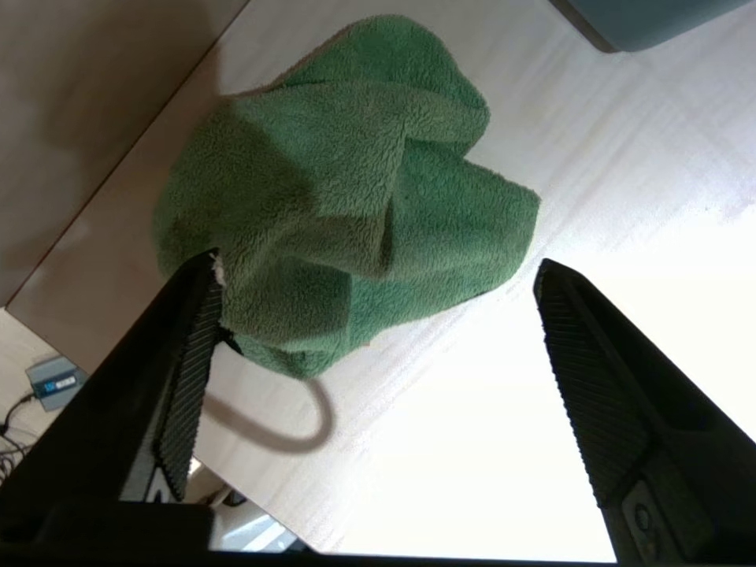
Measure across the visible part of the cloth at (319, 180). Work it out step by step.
Real span ≈ 13.0 cm
Endpoints: (266, 86), (401, 323)
Span in the image = sqrt((401 - 266)^2 + (323 - 86)^2) = 273 px
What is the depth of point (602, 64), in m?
0.264
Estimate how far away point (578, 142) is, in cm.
27.0
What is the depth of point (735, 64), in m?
0.267
